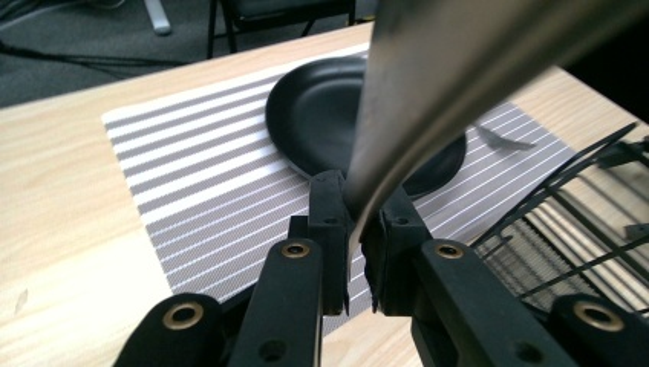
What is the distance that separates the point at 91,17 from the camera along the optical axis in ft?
4.885

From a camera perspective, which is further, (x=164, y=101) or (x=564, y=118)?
(x=564, y=118)

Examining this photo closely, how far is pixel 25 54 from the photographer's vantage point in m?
1.304

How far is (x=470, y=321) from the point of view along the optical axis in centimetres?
5.3

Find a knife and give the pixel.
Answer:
(459, 69)

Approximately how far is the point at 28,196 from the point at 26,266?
67 mm

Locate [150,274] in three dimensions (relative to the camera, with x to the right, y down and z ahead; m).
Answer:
(-0.134, 0.070, 0.255)

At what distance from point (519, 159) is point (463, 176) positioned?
0.267 feet

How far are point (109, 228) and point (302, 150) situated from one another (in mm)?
180

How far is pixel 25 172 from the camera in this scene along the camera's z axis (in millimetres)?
295

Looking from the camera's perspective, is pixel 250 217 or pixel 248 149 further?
pixel 248 149

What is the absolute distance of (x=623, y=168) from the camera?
383 mm

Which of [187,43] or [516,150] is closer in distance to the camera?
[516,150]

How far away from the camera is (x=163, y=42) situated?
1436mm

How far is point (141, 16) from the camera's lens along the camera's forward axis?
153.5 cm

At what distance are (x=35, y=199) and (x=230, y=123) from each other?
181 mm

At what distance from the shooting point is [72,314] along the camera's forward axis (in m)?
0.233

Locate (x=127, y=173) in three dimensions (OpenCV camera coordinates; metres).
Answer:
(-0.182, -0.009, 0.305)
